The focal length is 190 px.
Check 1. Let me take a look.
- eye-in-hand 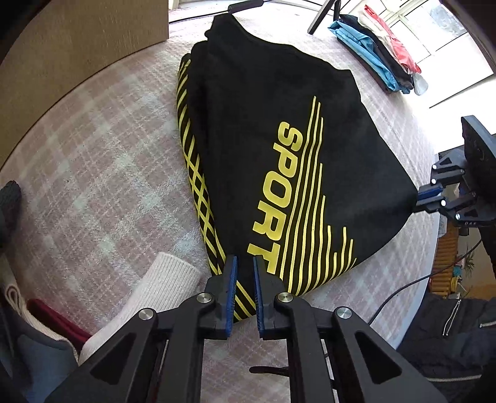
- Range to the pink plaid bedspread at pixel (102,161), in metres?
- 0.116 m
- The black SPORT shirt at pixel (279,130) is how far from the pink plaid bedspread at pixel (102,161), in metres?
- 0.148 m
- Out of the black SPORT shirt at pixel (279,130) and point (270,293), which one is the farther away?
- the black SPORT shirt at pixel (279,130)
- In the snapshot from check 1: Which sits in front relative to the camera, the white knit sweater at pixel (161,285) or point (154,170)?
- the white knit sweater at pixel (161,285)
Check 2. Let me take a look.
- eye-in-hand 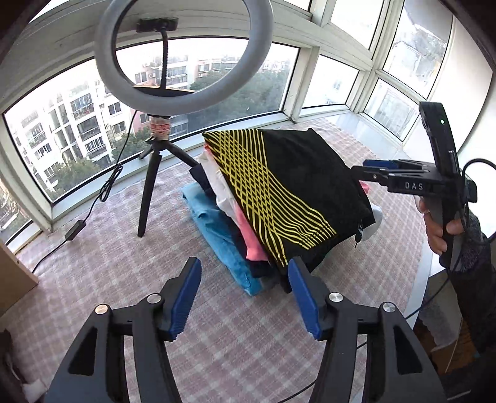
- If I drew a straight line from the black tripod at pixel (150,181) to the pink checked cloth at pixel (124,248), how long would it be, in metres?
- 0.142 m
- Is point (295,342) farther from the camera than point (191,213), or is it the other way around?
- point (191,213)
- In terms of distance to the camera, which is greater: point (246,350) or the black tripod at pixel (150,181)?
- the black tripod at pixel (150,181)
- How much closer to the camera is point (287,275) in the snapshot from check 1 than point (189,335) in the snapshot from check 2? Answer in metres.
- 0.111 m
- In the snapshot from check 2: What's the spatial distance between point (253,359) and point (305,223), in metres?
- 0.234 m
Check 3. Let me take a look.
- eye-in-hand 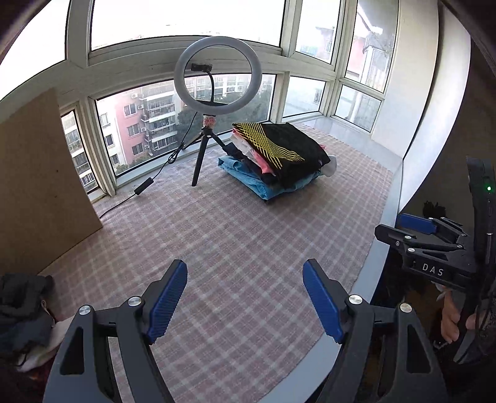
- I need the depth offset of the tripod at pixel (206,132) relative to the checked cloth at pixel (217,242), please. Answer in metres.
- 0.106 m
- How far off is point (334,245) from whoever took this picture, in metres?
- 0.465 m
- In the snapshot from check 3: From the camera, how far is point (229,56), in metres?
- 0.491 m
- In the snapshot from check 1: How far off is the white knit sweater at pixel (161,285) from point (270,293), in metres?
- 0.071 m
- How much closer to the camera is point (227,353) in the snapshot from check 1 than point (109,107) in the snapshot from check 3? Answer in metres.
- 0.272 m
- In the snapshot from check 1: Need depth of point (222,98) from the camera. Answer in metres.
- 0.133 m
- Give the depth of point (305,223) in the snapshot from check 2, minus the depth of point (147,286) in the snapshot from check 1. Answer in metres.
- 0.146 m
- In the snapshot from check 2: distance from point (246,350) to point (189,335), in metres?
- 0.094 m
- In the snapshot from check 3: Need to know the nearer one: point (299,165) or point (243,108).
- point (299,165)
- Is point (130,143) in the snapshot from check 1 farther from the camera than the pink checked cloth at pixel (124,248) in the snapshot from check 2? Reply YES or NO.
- NO
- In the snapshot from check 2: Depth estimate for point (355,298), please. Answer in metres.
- 0.313 m
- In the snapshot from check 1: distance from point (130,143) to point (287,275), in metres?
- 0.161 m
